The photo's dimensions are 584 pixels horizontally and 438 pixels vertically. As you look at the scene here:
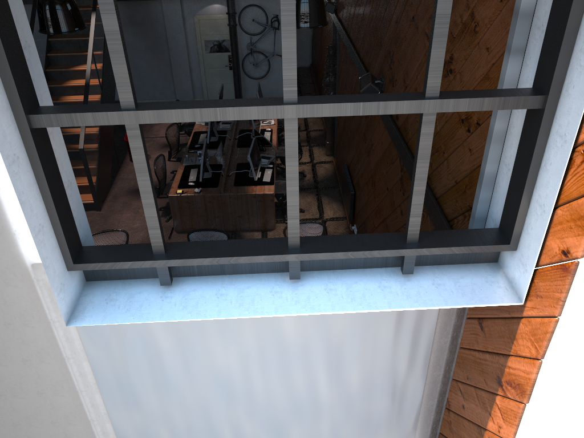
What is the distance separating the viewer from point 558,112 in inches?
87.0

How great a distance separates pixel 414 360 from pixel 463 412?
19.1 inches

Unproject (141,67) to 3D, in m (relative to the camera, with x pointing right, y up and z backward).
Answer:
(-3.94, 3.97, -13.27)

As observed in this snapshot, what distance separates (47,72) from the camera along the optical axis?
392 inches

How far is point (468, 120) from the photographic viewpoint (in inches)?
129

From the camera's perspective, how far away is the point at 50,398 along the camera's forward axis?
12.3ft

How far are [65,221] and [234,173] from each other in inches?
254

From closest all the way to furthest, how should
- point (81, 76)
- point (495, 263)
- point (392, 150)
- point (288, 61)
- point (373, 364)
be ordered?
point (288, 61) → point (495, 263) → point (373, 364) → point (392, 150) → point (81, 76)

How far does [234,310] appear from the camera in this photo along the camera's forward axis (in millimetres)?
2619

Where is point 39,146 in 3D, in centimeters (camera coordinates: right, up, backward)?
(-112, 32, -224)

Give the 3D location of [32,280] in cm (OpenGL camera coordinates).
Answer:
(-160, -38, -312)

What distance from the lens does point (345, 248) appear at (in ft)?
8.63

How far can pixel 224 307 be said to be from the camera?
2640mm

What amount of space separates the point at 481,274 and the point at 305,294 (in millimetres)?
989

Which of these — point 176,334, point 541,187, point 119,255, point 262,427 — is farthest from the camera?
point 262,427

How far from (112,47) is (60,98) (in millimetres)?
8796

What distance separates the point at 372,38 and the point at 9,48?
504 centimetres

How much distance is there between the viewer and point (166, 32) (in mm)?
12797

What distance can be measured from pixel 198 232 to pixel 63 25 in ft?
10.1

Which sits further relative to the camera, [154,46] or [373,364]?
[154,46]

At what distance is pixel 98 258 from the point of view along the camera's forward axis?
261 centimetres

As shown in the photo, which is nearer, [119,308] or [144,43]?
[119,308]

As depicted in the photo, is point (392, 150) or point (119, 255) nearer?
point (119, 255)
